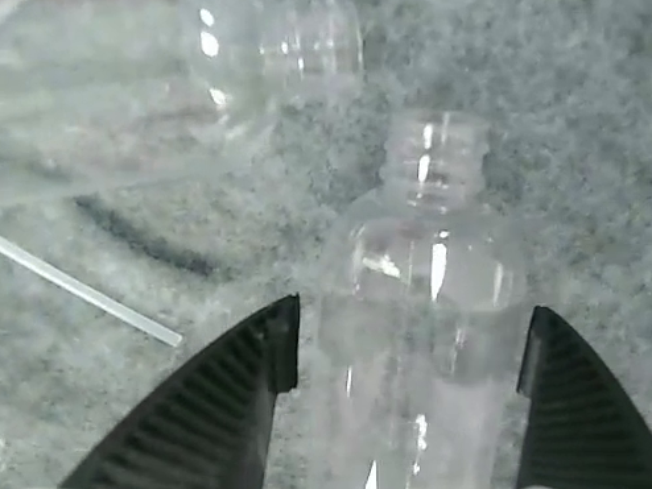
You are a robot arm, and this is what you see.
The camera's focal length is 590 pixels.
point 231,162 vs point 495,488 farther: Point 495,488.
3D dist point 360,42 to point 632,69: 58 millimeters.
camera-to-point 632,69 distance: 123 millimeters.
sensor-to-point 31,235 distance: 146 millimeters.
point 360,42 camera depth: 126 millimeters.
lens-to-point 590,181 distance: 131 millimeters.
